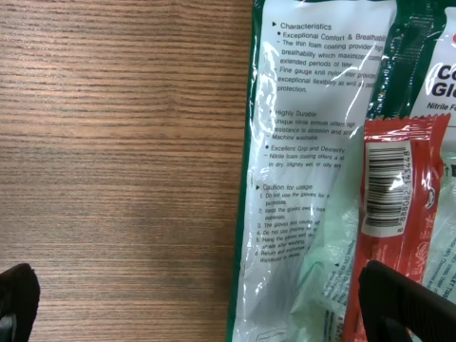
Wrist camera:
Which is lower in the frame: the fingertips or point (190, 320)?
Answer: In the frame, point (190, 320) appears lower than the fingertips.
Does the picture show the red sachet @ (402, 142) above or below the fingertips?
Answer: The red sachet @ (402, 142) appears above the fingertips in the picture.
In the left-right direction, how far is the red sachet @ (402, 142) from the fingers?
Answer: About 6.5 cm right, I think.
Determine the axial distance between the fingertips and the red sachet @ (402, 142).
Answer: The red sachet @ (402, 142): 2.1 cm.
